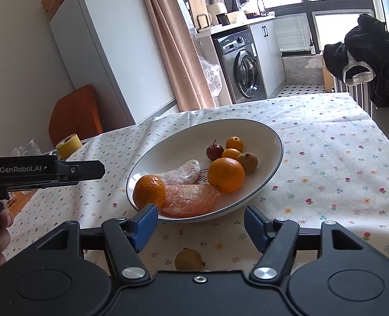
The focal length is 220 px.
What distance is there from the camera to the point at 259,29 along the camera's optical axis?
6.424ft

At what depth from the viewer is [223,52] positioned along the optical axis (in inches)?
61.45

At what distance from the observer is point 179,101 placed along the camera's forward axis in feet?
4.251

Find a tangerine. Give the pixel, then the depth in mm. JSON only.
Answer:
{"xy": [149, 191], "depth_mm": 221}

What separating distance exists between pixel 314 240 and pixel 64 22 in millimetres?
1432

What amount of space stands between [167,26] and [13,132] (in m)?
1.131

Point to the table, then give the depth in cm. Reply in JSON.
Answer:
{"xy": [344, 173], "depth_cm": 22.1}

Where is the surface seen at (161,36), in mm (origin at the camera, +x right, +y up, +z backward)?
(-189, 680, -1122)

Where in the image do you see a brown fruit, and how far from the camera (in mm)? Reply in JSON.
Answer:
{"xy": [189, 260], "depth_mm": 186}

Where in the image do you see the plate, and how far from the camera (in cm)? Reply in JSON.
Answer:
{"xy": [269, 133], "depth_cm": 28.3}

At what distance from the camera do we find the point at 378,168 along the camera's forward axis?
0.660ft

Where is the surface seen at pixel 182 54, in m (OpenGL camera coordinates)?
(-0.069, 0.604, -1.215)

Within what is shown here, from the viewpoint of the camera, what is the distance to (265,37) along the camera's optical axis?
6.697 ft

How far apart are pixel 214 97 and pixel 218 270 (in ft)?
4.698

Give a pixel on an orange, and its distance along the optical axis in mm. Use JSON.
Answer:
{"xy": [226, 175], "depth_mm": 243}

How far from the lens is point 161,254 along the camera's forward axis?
0.221m

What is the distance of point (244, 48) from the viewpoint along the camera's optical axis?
176.2 centimetres

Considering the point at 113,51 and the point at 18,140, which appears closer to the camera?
the point at 113,51

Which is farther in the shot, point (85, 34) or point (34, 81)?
point (34, 81)

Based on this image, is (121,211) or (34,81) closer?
(121,211)

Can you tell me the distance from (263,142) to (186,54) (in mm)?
1131

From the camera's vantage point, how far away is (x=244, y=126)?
1.067 feet
